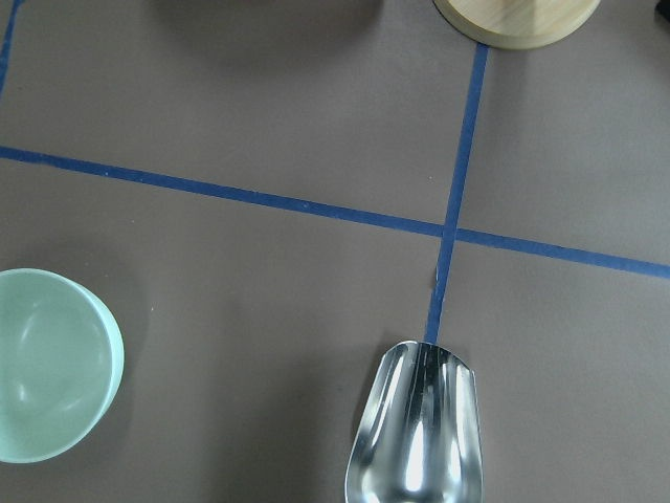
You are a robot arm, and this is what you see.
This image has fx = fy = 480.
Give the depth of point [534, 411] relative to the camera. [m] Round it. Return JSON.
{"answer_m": 0.38}

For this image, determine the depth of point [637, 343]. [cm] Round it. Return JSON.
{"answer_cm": 38}

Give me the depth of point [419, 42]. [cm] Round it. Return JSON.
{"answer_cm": 41}

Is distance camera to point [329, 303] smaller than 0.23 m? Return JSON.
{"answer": false}

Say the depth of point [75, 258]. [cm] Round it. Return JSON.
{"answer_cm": 41}

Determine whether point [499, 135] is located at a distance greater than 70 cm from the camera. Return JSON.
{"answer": false}

